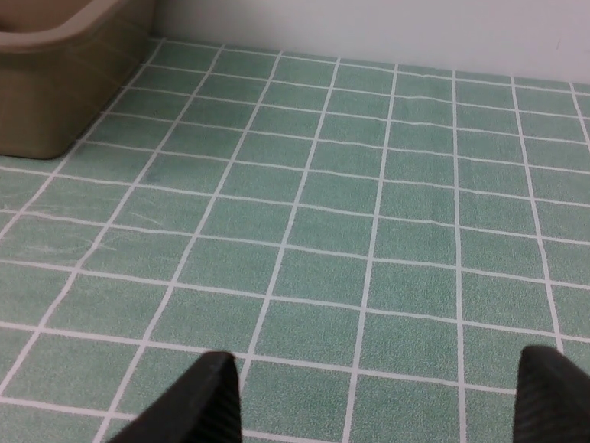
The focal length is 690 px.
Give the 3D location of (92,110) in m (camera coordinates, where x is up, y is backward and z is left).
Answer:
(0.072, -0.467, 0.131)

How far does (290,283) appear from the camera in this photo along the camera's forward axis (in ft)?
1.165

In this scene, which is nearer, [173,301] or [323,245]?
[173,301]

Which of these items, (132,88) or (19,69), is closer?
(19,69)

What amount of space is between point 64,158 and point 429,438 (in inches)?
11.09

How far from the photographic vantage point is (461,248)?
38.5cm

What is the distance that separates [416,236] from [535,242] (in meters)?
0.070

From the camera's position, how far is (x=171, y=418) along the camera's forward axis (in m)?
0.093

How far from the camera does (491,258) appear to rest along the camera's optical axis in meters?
0.378

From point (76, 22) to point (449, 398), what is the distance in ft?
0.888

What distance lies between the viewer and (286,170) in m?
0.442

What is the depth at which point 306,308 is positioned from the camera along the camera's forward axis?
0.341 m

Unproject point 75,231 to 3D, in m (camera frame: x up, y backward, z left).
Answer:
(-0.005, -0.383, 0.116)

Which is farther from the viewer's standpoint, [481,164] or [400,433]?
[481,164]

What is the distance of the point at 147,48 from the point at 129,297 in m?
0.301

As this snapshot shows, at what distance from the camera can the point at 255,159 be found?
0.451m

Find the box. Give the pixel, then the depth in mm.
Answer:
[6,76], 383 mm

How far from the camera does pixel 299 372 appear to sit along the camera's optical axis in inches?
12.10
